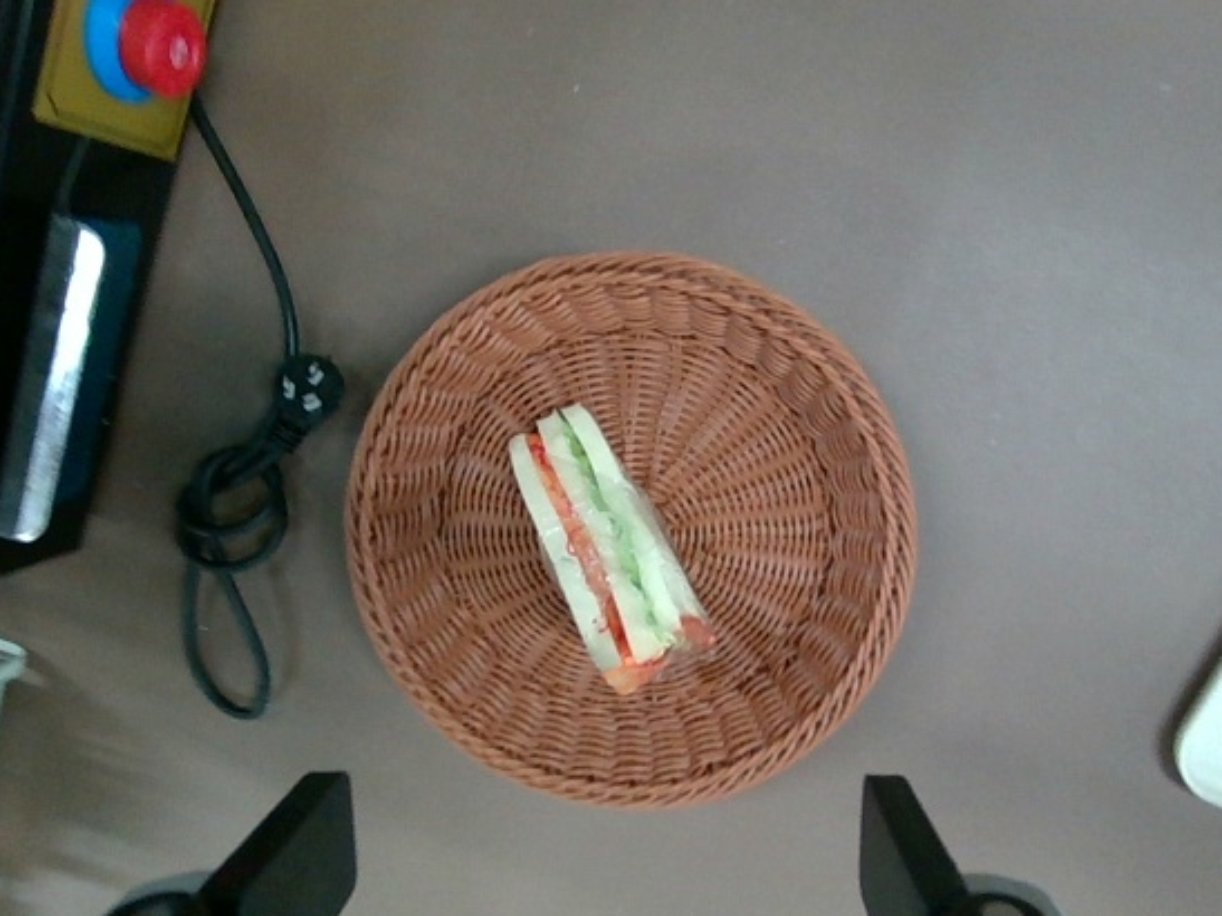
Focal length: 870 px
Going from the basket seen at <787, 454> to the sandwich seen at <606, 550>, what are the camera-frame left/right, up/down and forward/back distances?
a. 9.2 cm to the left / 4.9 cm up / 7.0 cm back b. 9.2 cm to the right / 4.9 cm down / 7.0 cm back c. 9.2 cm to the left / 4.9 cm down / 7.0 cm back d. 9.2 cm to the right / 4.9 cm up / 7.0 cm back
c.

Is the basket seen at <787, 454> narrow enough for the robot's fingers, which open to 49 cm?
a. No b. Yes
b.

